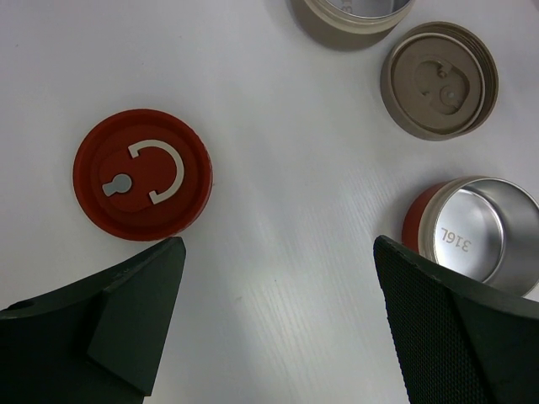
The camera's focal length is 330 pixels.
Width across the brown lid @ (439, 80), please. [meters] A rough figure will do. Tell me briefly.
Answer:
From the image, the width of the brown lid @ (439, 80) is estimated at 0.11 m.
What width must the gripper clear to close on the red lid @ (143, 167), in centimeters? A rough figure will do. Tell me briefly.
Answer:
To grasp the red lid @ (143, 167), the gripper must open about 11 cm.
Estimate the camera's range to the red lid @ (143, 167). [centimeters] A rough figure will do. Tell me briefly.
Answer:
The red lid @ (143, 167) sits 28 cm from the camera.
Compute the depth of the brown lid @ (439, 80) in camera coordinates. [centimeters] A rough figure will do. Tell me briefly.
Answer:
Looking through the camera, the brown lid @ (439, 80) is about 33 cm away.
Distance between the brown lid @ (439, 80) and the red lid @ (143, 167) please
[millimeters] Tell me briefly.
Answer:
distance from the brown lid @ (439, 80) to the red lid @ (143, 167) is roughly 300 mm
